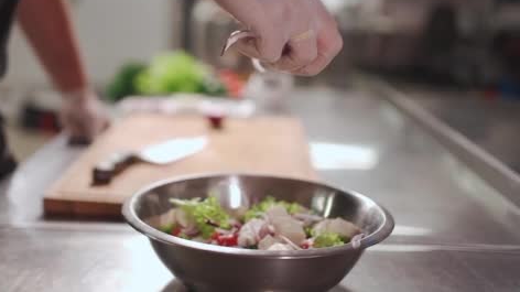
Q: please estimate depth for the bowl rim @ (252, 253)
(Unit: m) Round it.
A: 1.00 m.
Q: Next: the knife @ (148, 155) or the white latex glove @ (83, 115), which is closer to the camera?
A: The knife.
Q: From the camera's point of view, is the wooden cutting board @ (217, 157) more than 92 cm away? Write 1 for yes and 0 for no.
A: 1
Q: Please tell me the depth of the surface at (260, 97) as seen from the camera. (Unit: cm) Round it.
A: 199 cm.
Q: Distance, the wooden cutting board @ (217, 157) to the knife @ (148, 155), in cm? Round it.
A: 13 cm.
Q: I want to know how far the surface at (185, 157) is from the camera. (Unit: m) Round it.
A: 1.50 m.
